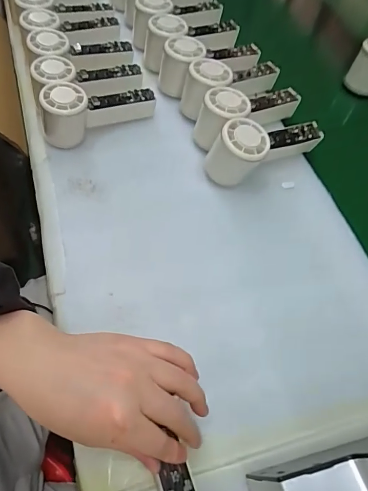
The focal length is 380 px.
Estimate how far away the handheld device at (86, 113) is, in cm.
48.9
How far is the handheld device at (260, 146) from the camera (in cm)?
45.8
